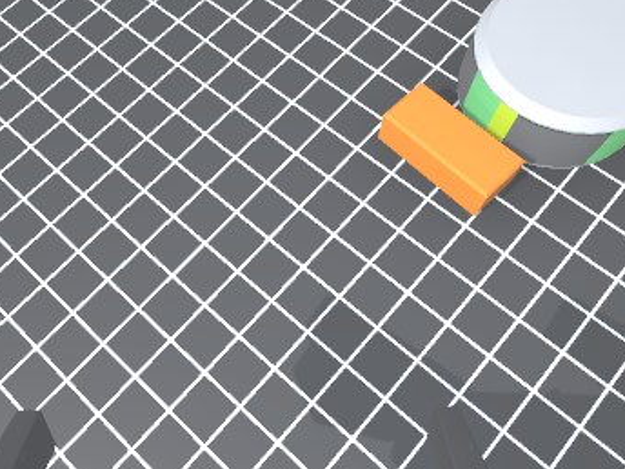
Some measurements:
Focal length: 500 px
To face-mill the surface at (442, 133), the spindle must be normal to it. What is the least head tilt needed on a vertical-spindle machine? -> 0°.
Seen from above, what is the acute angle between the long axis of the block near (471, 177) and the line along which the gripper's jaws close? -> 48°.
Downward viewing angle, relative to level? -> 66°.
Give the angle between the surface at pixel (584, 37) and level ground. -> 0°.
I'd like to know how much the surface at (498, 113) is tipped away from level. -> 90°.
